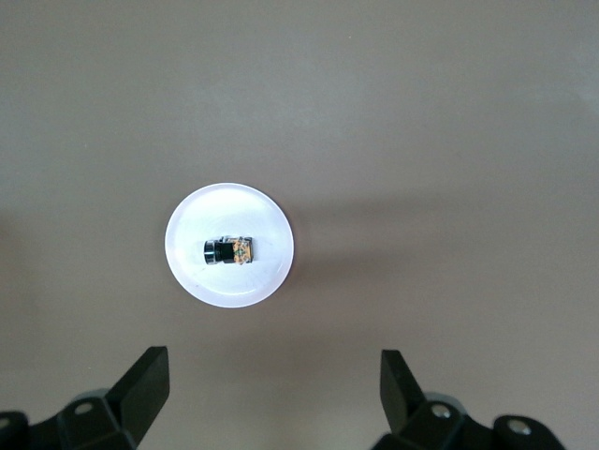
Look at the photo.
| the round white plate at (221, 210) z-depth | 52.6 cm |
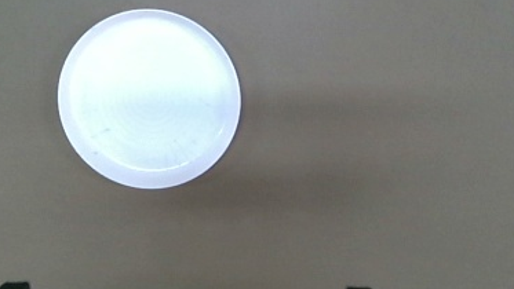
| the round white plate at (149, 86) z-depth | 55.3 cm |
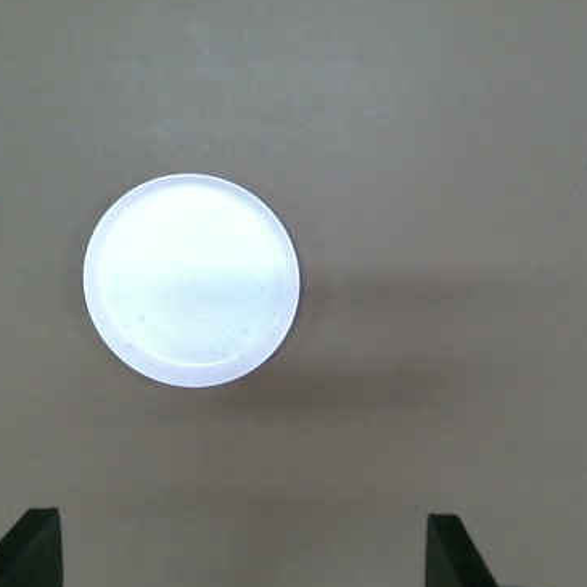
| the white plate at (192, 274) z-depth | 54.7 cm |
